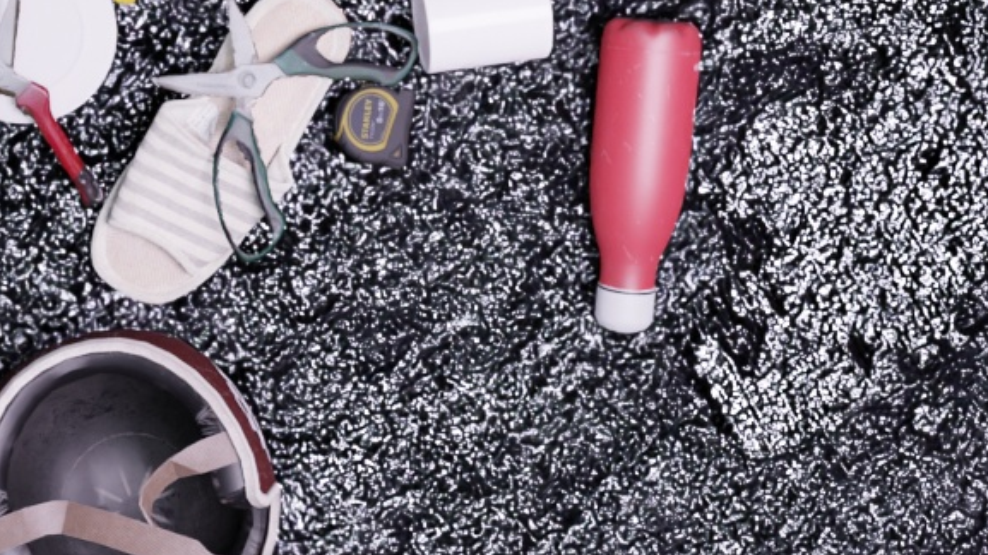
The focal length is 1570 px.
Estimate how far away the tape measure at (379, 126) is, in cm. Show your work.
Edges: (374, 84), (374, 164)
True size across the view ≈ 6.1 cm
Apparent size = 164 - 84 = 80 px
Distance from the camera = focal length * true size / apparent size = 1570 * 6.1 / 80 = 119.7 cm
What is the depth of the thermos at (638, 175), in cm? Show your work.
Edges: (652, 20), (624, 333)
True size across the view ≈ 23.9 cm
Apparent size = sqrt((652 - 624)^2 + (333 - 20)^2) = 314 px
Distance from the camera = focal length * true size / apparent size = 1570 * 23.9 / 314 = 119.5 cm
